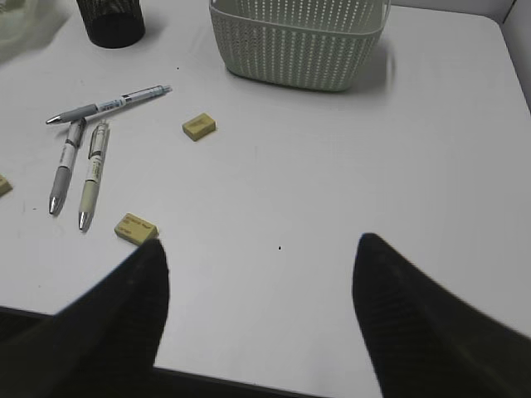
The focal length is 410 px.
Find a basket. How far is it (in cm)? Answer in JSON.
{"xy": [299, 41], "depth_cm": 45.2}
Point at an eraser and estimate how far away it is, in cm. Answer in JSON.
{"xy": [136, 227], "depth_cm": 37.0}
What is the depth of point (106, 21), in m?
0.53
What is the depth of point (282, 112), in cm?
48.8
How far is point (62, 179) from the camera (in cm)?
40.4
